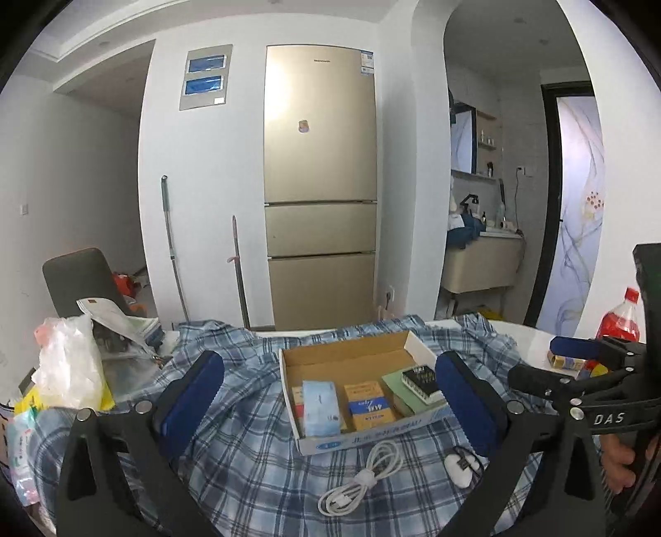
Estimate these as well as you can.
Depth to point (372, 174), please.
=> approx. 111.2 cm
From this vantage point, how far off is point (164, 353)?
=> approx. 40.8 cm
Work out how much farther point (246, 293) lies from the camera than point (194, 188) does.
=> approx. 31.0 cm
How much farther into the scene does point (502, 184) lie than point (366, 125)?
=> approx. 77.3 cm
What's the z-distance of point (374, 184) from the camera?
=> approx. 113.1 cm
